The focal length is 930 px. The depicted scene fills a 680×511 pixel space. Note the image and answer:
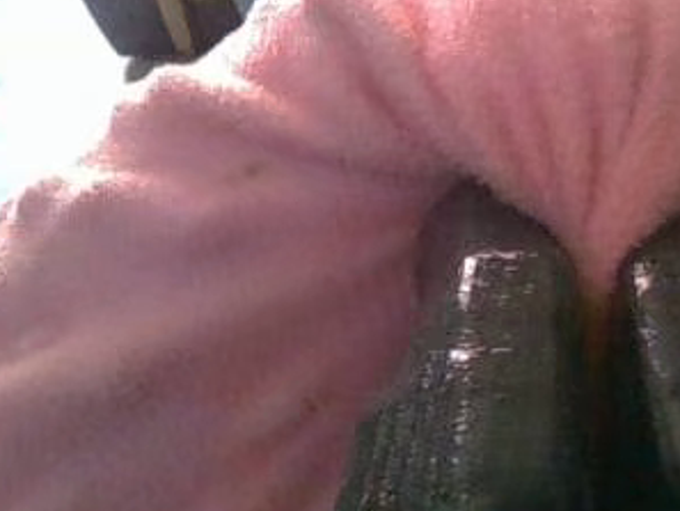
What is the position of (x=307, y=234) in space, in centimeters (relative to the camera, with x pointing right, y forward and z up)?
(-0.3, 10.4, 0.2)

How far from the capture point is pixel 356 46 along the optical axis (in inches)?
3.86

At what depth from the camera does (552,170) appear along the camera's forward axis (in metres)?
0.082

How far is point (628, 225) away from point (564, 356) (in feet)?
0.059

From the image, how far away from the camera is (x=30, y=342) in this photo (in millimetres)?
113

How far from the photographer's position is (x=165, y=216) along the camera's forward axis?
107 millimetres

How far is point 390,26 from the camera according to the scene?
9.5 centimetres

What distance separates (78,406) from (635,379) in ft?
0.203

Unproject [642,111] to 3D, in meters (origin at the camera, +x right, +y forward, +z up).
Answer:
(0.028, 0.083, 0.013)

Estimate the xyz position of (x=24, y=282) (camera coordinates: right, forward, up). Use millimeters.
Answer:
(-35, 114, -3)

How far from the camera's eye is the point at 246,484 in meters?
0.103

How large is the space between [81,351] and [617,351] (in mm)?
60

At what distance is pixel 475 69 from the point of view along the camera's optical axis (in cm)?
8.8

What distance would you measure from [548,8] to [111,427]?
63mm

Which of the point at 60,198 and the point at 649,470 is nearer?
the point at 649,470

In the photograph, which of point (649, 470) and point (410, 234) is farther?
point (410, 234)

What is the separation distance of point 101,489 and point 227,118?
1.60 inches

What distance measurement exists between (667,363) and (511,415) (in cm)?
1.2

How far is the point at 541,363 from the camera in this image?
0.212ft

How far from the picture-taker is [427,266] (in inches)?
3.62
